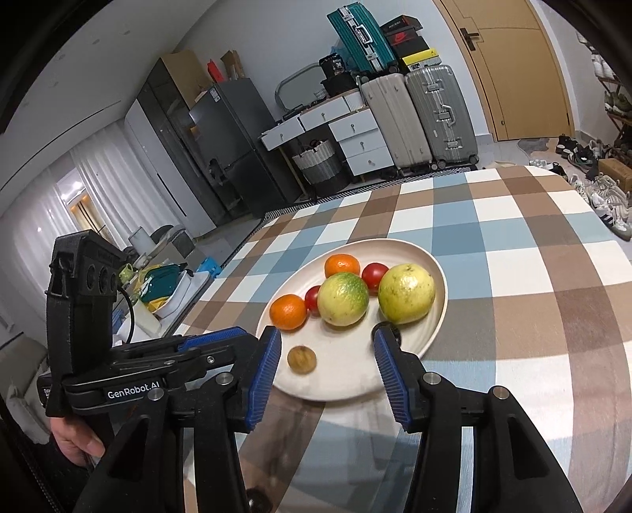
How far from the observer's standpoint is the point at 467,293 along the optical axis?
0.655ft

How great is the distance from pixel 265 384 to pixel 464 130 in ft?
5.81

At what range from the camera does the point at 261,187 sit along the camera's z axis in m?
2.19

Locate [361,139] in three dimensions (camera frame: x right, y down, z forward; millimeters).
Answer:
(252, -992, 1585)

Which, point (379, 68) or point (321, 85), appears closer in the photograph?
point (379, 68)

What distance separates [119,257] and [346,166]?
2.13 m

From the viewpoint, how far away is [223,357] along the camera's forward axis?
0.15 meters

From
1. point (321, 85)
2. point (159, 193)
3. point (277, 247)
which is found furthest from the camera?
point (159, 193)

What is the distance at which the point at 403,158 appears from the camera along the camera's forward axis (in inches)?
61.83

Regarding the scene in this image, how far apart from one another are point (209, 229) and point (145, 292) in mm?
2641

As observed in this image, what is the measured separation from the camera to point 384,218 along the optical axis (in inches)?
14.69

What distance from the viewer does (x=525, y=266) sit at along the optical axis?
0.597ft

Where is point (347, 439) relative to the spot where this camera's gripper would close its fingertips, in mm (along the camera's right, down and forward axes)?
(14, 87, 21)

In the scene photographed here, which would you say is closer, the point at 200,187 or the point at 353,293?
the point at 353,293

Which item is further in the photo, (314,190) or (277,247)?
(314,190)

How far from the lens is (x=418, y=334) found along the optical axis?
0.618 ft

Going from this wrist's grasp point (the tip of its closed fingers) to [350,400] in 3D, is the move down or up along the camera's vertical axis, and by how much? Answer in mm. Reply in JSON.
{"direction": "down", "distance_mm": 65}

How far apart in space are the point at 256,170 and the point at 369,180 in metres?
1.05

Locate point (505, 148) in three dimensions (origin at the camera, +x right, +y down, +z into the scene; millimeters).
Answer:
(1416, -995, 1349)

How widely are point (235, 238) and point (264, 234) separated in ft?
6.77

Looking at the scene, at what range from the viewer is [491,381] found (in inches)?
5.18

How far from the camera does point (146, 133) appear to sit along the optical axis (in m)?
2.14

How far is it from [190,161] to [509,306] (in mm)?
3101

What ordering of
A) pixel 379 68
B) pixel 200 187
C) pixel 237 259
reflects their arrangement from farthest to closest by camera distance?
pixel 200 187 > pixel 379 68 > pixel 237 259

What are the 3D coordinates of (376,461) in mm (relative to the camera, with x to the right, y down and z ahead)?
(34, 130, 128)

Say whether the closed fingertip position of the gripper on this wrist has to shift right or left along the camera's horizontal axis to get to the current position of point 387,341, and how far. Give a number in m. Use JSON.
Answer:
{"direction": "right", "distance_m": 0.026}

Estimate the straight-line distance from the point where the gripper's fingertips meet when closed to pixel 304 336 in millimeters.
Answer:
127
